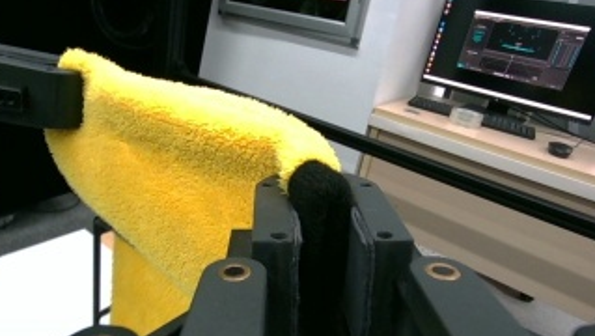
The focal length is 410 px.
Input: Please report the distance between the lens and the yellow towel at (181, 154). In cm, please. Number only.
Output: 14.6
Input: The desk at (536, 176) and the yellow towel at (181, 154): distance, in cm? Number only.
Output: 122.3
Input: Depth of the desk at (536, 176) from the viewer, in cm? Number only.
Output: 114.8
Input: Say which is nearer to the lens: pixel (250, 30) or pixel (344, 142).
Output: pixel (344, 142)
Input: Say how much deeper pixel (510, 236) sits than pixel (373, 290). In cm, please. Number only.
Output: 118.9
